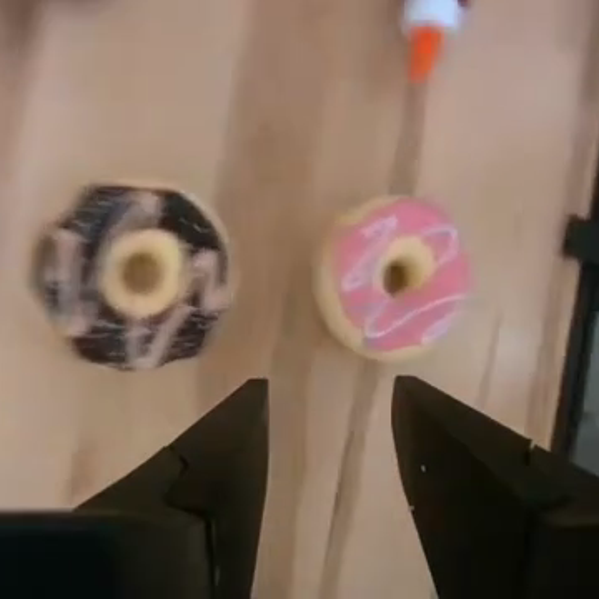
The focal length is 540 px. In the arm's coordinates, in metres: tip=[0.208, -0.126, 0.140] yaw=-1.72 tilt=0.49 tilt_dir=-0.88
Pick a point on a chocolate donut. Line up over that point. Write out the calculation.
Chocolate donut: pixel (138, 273)
Spot straight below the gripper: (200, 348)
Offset right in the image ~ -0.030 m
Offset up in the image ~ 0.034 m
Image right, in the arm's axes = (cos(yaw), sin(yaw)) = (cos(-1.72), sin(-1.72)) = (-0.149, -0.989)
Image up, in the arm's axes = (-sin(yaw), cos(yaw)) = (0.989, -0.149)
Move = offset right * image right + offset up * image up = -0.030 * (-0.149, -0.989) + 0.034 * (0.989, -0.149) = (0.038, 0.025) m
Target = tip + move = (0.208, -0.126) + (0.038, 0.025) = (0.246, -0.101) m
Length of the move = sqrt(0.038**2 + 0.025**2) = 0.045 m
Lined up before the move (within 0.02 m)? 0.045 >= 0.02, so no
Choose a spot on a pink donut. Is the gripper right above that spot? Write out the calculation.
Pink donut: pixel (398, 278)
Spot straight below the gripper: (200, 348)
Offset right in the image ~ 0.095 m
Offset up in the image ~ 0.034 m
Image right, in the arm's axes = (cos(yaw), sin(yaw)) = (cos(-1.72), sin(-1.72)) = (-0.149, -0.989)
Image up, in the arm's axes = (-sin(yaw), cos(yaw)) = (0.989, -0.149)
Move = offset right * image right + offset up * image up = 0.095 * (-0.149, -0.989) + 0.034 * (0.989, -0.149) = (0.019, -0.099) m
Target = tip + move = (0.208, -0.126) + (0.019, -0.099) = (0.227, -0.225) m
Length of the move = sqrt(0.019**2 + (-0.099)**2) = 0.101 m
Lined up (within 0.02 m)? 0.101 >= 0.02, so no
